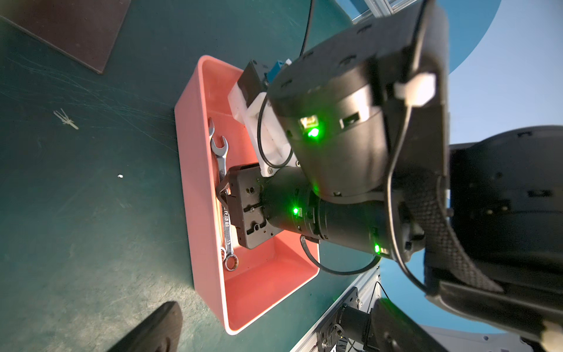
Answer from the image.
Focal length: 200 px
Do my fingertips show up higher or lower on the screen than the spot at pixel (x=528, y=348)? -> higher
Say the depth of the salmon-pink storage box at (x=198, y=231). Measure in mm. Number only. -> 196
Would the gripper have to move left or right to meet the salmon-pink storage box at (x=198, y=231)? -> left
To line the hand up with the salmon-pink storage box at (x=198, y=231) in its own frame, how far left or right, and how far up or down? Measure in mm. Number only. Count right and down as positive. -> (-80, 42)
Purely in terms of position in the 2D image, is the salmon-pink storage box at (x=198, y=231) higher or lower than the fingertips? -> higher
